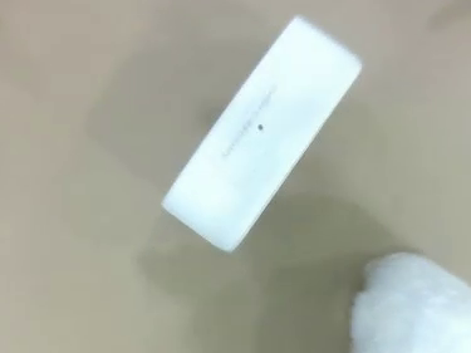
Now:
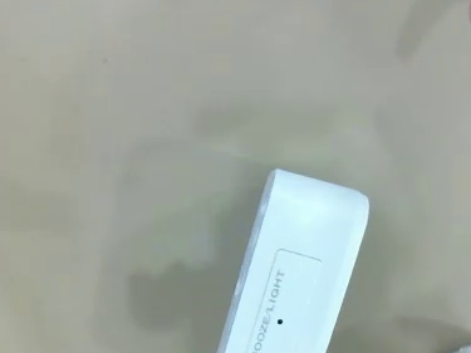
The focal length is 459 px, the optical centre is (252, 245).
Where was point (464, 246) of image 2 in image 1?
[424, 167]
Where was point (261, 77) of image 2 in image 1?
out of view
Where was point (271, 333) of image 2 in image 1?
[250, 134]
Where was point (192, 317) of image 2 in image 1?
[176, 135]
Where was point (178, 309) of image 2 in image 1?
[167, 124]
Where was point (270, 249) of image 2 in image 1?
[273, 66]
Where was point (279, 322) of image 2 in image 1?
[259, 127]
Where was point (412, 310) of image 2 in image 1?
[364, 203]
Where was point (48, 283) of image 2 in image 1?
[63, 68]
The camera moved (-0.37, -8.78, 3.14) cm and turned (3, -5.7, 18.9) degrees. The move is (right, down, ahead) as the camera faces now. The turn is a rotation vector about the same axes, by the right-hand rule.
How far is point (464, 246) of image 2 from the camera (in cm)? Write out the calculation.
Match in image 1: (424, 167)
Lens distortion: too large to triangulate
Estimated depth ≈ 28.5 cm
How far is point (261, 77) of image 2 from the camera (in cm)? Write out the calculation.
Match in image 1: out of view, so can't triangulate
Estimated depth ≈ 26.3 cm
